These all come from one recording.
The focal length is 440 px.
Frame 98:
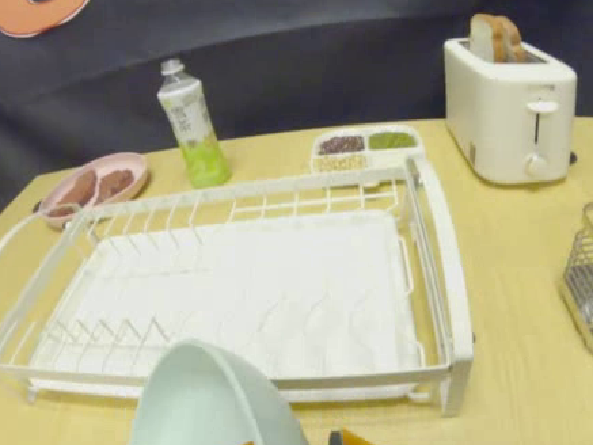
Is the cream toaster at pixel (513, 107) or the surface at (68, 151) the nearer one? I'd say the cream toaster at pixel (513, 107).
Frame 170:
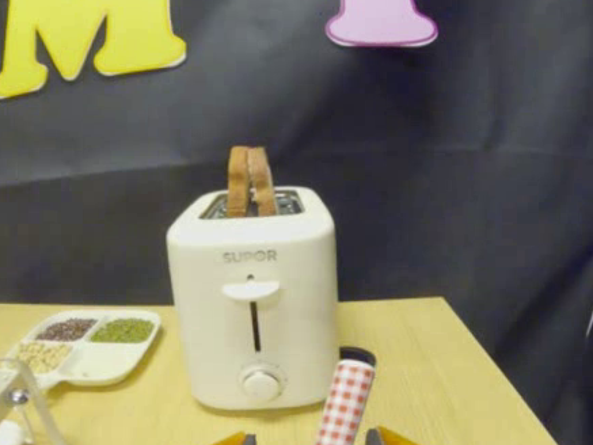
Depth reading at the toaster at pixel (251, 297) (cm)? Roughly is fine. The toaster at pixel (251, 297) sits about 28 cm away.
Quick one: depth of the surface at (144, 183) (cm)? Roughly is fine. Its depth is about 61 cm.
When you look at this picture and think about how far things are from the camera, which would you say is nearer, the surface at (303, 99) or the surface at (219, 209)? The surface at (219, 209) is closest.
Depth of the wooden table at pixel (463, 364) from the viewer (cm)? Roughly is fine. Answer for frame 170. Somewhere near 38 cm.
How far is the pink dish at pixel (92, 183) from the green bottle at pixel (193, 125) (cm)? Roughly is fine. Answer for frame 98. About 27 cm, straight-line.
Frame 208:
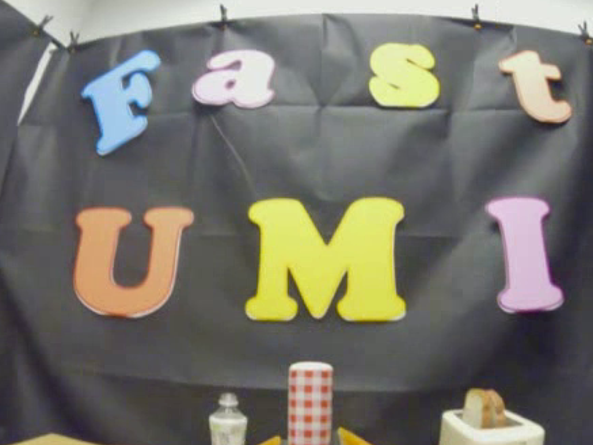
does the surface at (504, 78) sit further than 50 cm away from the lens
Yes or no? yes
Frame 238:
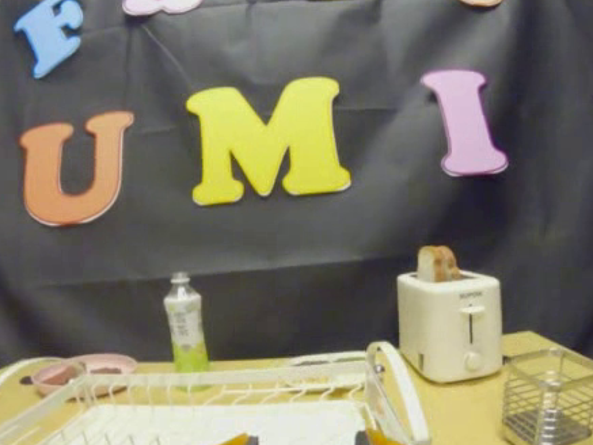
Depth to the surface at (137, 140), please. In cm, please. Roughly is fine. About 96 cm.
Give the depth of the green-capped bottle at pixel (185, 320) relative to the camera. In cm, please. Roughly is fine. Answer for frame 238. Depth: 66 cm.
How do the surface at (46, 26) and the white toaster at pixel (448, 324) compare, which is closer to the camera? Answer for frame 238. The closer one is the white toaster at pixel (448, 324).
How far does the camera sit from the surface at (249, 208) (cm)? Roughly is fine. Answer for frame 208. Looks like 102 cm.
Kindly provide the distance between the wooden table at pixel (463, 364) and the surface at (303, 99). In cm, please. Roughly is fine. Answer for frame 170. 45 cm
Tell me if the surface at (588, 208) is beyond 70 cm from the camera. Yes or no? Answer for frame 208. yes
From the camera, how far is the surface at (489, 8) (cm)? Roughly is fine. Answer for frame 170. It's roughly 59 cm from the lens.
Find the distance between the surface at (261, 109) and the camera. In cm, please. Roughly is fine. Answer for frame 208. Its depth is about 112 cm.
